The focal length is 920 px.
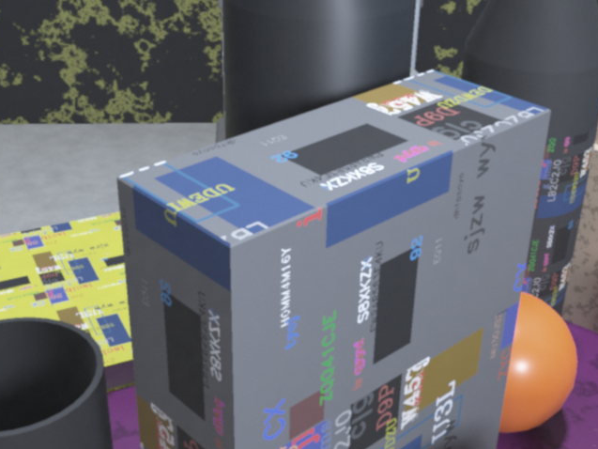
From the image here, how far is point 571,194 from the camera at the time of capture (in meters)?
0.505

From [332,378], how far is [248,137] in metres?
0.093

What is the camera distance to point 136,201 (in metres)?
0.304

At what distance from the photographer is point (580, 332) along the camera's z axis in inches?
23.19

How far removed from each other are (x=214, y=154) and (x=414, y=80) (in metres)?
0.111

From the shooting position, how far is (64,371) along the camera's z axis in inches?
17.38

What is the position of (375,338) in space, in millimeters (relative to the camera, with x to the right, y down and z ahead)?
(29, 42, 343)

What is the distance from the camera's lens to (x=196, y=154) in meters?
0.325

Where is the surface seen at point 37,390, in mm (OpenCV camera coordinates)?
(-129, 82, 450)

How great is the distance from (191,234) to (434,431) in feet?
0.570

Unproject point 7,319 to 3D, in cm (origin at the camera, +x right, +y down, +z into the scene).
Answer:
(-13.7, 4.5, 43.0)

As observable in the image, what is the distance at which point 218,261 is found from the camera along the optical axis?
10.93 inches

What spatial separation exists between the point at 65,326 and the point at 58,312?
0.142 m

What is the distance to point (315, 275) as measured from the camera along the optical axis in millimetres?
303

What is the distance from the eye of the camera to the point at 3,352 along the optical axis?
43.6 cm

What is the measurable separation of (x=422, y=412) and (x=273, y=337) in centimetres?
11.6

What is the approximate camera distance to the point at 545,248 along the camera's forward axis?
516 millimetres
